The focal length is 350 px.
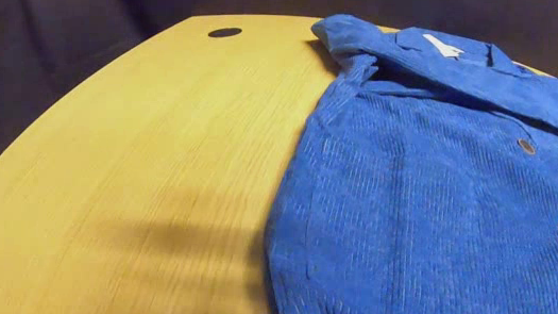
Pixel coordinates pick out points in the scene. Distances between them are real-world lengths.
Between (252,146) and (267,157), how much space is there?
2.0cm

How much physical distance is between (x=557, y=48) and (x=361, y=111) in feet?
1.688

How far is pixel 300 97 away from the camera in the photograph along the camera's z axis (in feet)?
1.104

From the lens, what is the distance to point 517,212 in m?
0.206

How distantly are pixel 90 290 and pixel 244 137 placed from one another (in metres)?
0.174

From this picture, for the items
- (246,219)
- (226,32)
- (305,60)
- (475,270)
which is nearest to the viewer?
(475,270)

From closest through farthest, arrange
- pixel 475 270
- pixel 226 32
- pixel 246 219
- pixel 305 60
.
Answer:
pixel 475 270, pixel 246 219, pixel 305 60, pixel 226 32

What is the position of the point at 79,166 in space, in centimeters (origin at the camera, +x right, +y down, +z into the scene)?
(-17.9, -0.5, 27.0)

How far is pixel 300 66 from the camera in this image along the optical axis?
0.403 metres

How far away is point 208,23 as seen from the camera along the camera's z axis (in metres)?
0.597

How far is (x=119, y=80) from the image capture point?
408mm

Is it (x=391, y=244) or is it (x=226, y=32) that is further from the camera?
(x=226, y=32)

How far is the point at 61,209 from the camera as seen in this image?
0.755ft

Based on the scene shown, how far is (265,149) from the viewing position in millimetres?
268

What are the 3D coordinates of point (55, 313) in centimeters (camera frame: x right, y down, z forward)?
(-14.7, 9.2, 15.9)

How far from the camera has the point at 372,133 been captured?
282mm

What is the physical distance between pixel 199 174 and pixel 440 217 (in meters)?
0.174

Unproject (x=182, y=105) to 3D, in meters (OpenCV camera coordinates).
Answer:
(-0.097, -0.063, 0.334)

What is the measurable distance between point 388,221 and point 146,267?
0.154 meters

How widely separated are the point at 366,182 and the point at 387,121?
93mm

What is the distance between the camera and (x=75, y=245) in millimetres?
201

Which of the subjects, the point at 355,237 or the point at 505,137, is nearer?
the point at 355,237

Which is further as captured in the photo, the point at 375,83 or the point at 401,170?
the point at 375,83
